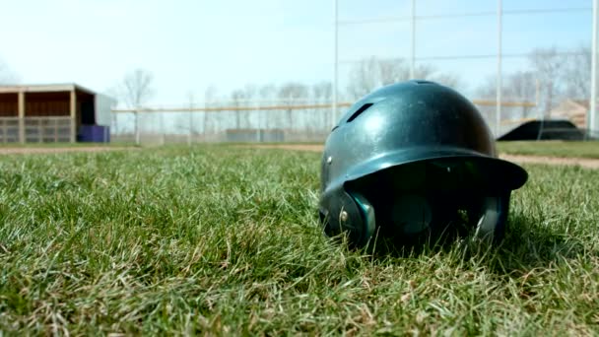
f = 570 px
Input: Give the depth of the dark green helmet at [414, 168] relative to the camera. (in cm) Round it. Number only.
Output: 67
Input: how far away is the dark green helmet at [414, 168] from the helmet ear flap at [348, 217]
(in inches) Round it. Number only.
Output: 4
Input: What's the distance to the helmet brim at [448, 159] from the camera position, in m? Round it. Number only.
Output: 0.62
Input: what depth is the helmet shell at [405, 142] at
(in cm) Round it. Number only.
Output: 65
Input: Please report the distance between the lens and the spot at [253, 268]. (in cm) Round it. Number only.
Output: 62
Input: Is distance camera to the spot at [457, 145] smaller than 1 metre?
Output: yes
